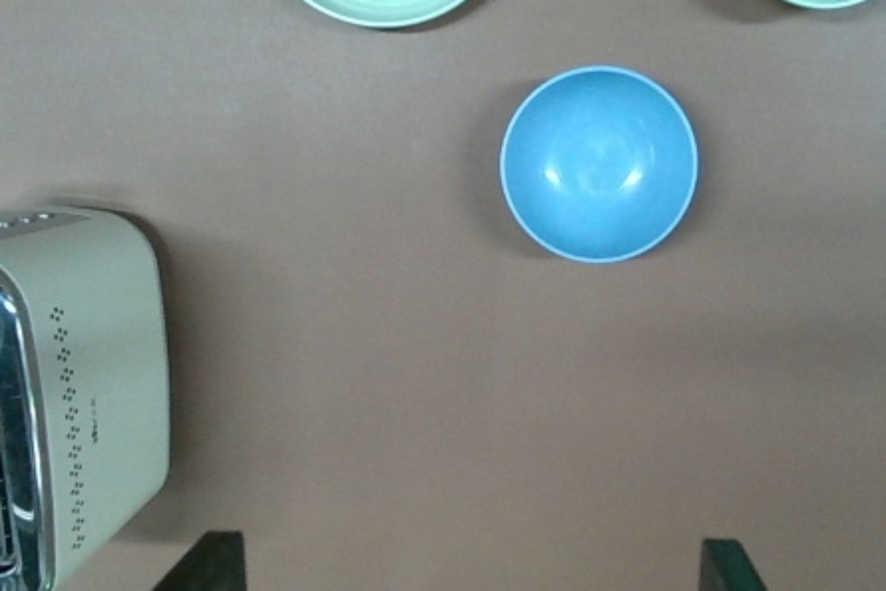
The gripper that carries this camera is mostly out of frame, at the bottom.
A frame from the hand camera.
**Question:** Is the blue bowl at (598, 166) left or right of the robot hand?
**Answer:** right

**Question:** How far away along the pointing direction is the blue bowl from the gripper fingertips?
**Answer:** about 41.7 cm

**Question:** Give the vertical distance between the gripper's pointing direction and the blue bowl in the hand-mounted camera view.
**Answer:** 11.7 cm up

